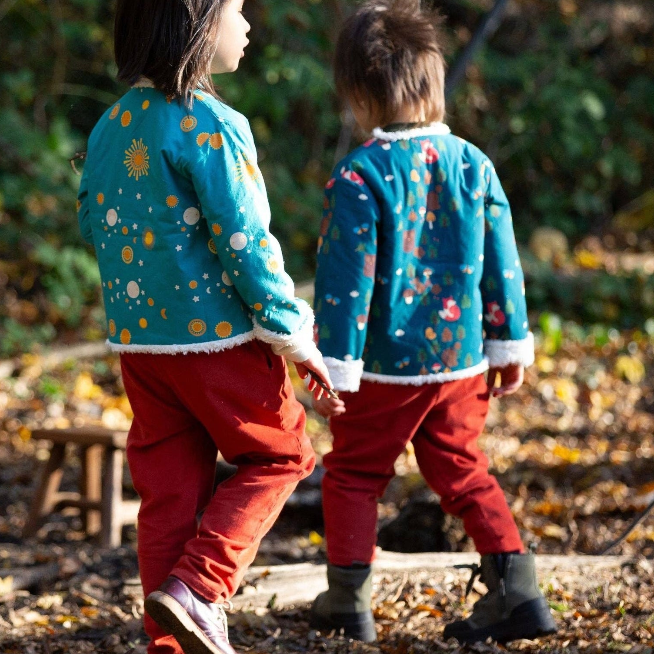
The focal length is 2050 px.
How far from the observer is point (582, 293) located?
14717 mm

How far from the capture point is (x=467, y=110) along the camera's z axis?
16996 millimetres

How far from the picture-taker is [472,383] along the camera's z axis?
20.1 ft

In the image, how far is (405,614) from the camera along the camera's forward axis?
6496 millimetres

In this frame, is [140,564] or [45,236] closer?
[140,564]

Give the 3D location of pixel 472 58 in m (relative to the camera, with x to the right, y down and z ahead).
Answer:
(1.03, -1.90, 14.45)

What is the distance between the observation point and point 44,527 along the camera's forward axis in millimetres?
8867

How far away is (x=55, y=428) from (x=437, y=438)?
294 centimetres

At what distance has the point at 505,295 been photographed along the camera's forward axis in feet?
19.9

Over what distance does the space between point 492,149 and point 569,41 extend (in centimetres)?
110

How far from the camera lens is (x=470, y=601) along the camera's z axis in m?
6.69

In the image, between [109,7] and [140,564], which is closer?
[140,564]

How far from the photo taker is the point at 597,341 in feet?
43.7

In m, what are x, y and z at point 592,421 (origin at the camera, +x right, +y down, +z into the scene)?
(1.45, 0.51, 11.16)

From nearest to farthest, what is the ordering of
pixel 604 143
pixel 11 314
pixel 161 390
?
pixel 161 390, pixel 11 314, pixel 604 143

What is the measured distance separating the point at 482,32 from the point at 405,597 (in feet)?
19.6

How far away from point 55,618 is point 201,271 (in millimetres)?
2092

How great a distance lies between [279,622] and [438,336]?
1.13m

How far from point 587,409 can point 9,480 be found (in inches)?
135

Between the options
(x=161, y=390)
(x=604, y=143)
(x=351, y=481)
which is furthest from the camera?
(x=604, y=143)

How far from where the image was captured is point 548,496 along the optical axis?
900 cm

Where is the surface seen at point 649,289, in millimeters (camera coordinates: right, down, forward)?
(2271, -265, 14439)

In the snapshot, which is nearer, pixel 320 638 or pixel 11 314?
pixel 320 638
